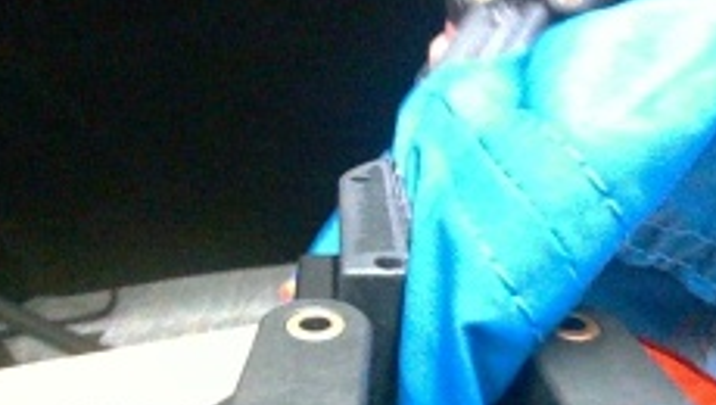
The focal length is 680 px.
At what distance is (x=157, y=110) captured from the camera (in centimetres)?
122.5

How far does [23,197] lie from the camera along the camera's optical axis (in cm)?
134.0

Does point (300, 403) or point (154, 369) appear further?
point (154, 369)

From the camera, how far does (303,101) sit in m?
1.198

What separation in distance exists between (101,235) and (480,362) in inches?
55.62

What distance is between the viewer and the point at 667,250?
103 millimetres

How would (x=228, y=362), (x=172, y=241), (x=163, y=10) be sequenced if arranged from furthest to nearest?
(x=172, y=241) → (x=163, y=10) → (x=228, y=362)

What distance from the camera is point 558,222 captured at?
7.2cm

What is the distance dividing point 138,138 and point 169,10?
0.261 m

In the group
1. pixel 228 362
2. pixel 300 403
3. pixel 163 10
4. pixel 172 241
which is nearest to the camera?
pixel 300 403

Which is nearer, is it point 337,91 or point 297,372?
point 297,372

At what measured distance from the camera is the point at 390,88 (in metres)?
1.177

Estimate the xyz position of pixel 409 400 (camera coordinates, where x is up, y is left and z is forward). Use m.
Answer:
(-0.022, -0.006, 0.075)

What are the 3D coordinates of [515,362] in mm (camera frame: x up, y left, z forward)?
(-17, -17, 72)

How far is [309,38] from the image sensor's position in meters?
1.138

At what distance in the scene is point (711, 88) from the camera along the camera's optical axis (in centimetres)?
7.5

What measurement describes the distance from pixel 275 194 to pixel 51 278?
21.97 inches

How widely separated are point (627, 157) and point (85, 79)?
4.141 ft

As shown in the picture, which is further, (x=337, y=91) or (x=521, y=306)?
(x=337, y=91)

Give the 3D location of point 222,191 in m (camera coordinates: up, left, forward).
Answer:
(0.021, 0.264, 1.307)

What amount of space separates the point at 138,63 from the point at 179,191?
264 mm

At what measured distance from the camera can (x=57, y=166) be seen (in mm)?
1297

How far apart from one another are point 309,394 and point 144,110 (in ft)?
4.069
